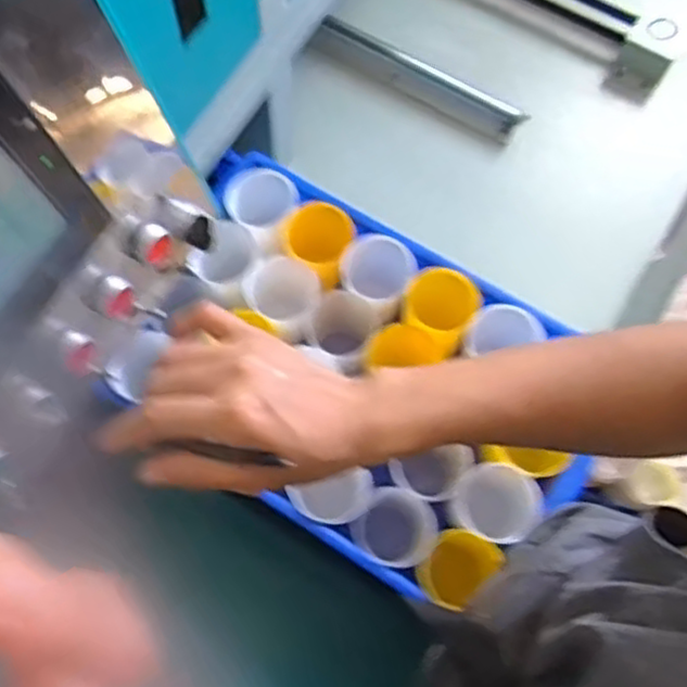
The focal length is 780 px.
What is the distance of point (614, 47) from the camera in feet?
3.140

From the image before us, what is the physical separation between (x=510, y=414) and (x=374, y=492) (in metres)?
0.254

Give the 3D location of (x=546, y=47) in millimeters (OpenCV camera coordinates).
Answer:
(239, -358, 954)

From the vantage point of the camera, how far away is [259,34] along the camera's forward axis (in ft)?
2.190

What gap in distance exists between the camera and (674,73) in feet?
3.114

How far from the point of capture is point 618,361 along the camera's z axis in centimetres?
40.6

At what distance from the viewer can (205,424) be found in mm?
384

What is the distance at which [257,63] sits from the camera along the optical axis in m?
0.692

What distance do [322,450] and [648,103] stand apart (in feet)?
2.488

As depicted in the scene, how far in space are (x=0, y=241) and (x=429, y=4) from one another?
71.6 centimetres

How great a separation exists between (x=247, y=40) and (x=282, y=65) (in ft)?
0.281

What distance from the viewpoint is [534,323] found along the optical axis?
70.4 centimetres

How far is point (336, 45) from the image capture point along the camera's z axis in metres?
0.921

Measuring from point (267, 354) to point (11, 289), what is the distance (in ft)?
0.485

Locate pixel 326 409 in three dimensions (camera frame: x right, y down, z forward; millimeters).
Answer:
(-11, 34, 414)

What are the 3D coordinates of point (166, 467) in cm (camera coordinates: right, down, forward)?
(-9.3, 6.3, 39.7)

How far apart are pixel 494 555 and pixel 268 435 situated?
0.333m

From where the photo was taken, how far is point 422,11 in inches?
37.41
